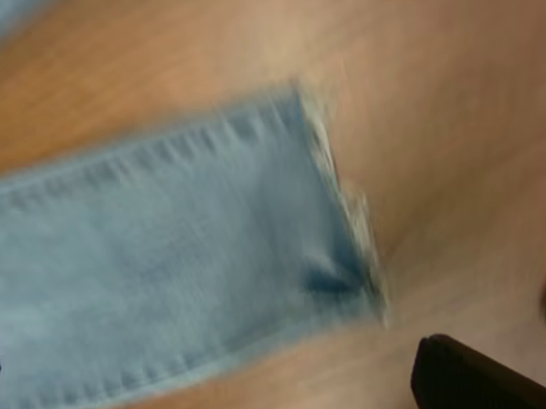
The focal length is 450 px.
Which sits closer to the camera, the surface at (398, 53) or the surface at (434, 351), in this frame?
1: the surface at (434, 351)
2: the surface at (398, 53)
1
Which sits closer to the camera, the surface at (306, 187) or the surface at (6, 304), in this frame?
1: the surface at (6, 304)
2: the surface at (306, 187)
2
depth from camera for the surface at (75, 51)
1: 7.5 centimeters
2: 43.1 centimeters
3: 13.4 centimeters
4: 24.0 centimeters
4
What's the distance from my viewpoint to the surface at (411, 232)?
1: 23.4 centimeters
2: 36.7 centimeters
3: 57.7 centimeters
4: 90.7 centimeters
1
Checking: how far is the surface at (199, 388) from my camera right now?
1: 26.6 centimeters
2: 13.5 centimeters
1
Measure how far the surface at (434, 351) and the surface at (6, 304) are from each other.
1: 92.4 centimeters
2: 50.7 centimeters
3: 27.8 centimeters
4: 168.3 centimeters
3
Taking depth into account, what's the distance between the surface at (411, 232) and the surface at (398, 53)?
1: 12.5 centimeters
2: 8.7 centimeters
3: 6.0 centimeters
2
